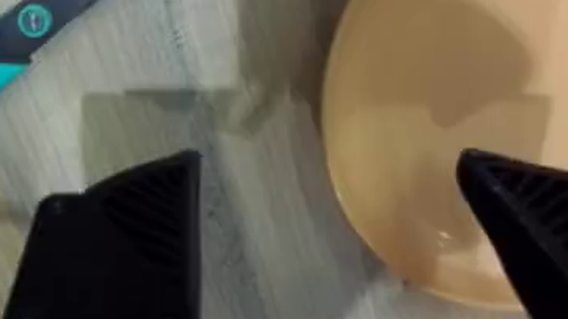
**What's the depth of the plate seen at column 520, row 54 in this frame, in cm? Number only.**
24.3

**Tell me the distance from the viewpoint to the spot at column 527, row 11. In cm, please. Number only.**
23.8

**Measure how far the plate seen at column 520, row 54 and the spot at column 320, row 244 are from each other. In cm, please. Number only.**
11.2

**How much distance separates the camera from the spot at column 302, row 282, in cm? Number only.**
26.1

**How far from the camera would you say the spot at column 268, row 258 is, in cm? Number only.**
25.5

**Find the distance between the spot at column 395, row 249 and the camera. In cm, please. Number only.**
25.1

**What's the camera depth reading for the spot at column 424, row 29, in cm? Number only.**
23.3

**From this vantage point, how far off is the spot at column 323, row 107, in cm? Number only.**
22.6

